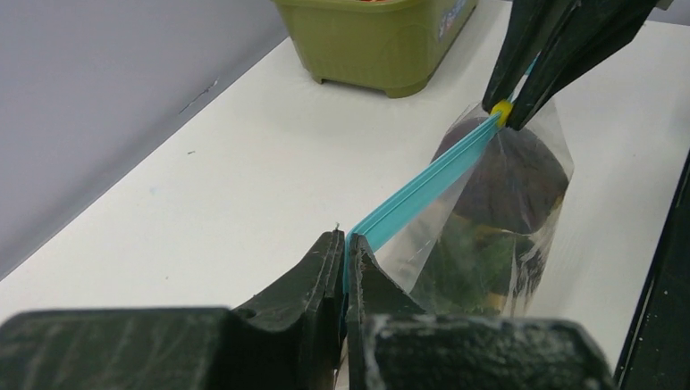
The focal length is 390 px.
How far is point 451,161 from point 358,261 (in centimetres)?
8.3

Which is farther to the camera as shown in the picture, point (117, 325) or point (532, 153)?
point (532, 153)

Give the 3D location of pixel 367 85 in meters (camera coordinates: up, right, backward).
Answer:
(0.176, 0.037, -0.620)

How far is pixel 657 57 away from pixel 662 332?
0.43 m

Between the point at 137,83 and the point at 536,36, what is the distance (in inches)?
26.00

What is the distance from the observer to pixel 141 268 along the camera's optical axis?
52.1 cm

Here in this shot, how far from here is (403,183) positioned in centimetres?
51.6

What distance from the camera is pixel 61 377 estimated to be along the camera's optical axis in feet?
0.10

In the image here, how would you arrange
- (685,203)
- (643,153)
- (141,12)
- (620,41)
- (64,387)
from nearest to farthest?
(64,387), (620,41), (685,203), (643,153), (141,12)

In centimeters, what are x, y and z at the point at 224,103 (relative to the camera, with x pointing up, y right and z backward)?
(16.6, -21.8, -71.2)

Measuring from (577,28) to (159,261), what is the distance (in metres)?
0.53

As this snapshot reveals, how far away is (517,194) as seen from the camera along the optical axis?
0.702 feet

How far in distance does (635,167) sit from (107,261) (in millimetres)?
696

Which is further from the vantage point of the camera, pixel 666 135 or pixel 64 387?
pixel 666 135

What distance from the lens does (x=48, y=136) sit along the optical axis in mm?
587

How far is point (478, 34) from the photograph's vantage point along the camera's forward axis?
67.9 centimetres

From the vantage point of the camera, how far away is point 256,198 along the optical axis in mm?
555

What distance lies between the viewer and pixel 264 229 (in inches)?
20.36

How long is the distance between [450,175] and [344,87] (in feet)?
1.74

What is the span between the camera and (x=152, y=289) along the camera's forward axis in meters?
0.50

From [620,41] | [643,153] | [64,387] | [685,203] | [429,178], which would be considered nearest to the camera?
[64,387]

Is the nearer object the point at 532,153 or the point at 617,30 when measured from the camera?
the point at 617,30

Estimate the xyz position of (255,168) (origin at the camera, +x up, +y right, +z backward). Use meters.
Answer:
(0.041, -0.136, -0.594)
